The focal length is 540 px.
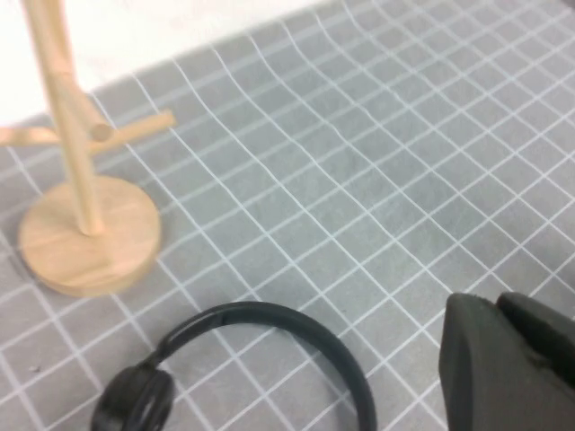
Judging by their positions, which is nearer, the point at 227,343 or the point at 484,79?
the point at 227,343

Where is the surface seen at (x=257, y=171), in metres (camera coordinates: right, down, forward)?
(-0.025, -0.053, 0.561)

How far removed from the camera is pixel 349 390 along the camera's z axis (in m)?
0.425

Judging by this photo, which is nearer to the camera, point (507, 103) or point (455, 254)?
point (455, 254)

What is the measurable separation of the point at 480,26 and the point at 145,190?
51.6 cm

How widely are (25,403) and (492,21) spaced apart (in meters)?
0.727

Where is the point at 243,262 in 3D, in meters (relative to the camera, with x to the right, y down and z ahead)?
(-0.035, 0.036, 0.492)

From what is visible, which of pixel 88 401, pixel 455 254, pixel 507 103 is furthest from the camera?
pixel 507 103

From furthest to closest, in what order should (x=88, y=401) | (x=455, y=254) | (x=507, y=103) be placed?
1. (x=507, y=103)
2. (x=455, y=254)
3. (x=88, y=401)

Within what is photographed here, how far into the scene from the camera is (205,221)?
517mm

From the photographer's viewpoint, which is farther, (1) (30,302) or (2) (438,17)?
(2) (438,17)

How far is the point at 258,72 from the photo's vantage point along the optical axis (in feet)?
2.156

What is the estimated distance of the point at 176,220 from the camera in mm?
515

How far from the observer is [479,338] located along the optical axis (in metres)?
0.092

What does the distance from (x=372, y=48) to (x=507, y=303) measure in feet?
2.105

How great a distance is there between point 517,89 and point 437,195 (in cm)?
22.3

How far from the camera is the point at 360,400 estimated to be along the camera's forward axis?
0.411 metres

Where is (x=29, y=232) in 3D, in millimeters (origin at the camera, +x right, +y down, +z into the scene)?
(-216, 8, 470)

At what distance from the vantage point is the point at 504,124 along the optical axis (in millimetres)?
636

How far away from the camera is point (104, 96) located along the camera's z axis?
57.6cm

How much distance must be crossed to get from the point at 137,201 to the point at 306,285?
0.561 feet

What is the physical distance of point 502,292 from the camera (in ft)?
1.612

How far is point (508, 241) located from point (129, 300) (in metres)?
0.356
